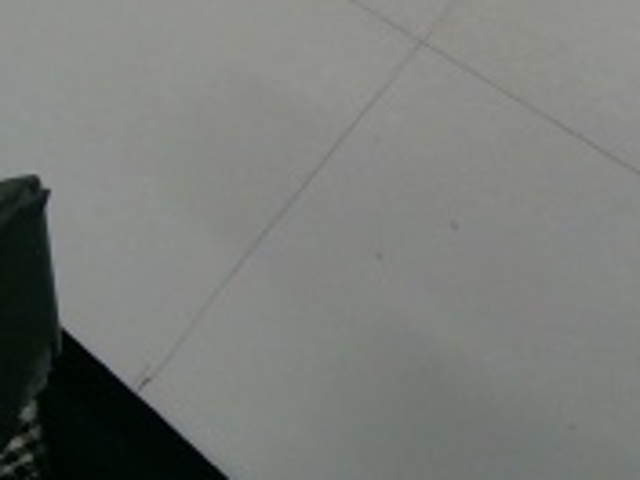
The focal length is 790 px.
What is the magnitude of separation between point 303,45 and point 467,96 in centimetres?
4.5

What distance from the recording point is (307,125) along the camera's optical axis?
0.197 meters

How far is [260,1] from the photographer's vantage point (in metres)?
0.210

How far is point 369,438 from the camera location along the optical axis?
0.174m

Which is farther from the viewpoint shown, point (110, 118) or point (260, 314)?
point (110, 118)

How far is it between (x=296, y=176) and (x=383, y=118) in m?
0.026

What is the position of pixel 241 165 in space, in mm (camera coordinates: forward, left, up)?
(197, 19, 19)

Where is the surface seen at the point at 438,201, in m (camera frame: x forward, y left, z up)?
(0.186, -0.028, 0.009)

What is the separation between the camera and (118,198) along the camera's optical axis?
0.200 m

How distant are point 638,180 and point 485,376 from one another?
0.190ft

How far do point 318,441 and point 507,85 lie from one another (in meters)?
0.095

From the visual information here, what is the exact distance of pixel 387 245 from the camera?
185 millimetres

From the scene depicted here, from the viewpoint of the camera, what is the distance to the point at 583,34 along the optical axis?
0.192m

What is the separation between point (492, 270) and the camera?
0.180m

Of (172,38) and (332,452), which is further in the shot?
(172,38)

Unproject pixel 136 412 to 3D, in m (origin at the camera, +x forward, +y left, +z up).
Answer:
(0.187, 0.041, -0.039)

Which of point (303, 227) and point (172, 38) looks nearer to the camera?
point (303, 227)

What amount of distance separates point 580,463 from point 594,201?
58mm

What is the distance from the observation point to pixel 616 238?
177mm

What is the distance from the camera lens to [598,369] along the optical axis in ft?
0.557

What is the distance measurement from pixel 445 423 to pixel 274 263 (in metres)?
0.053
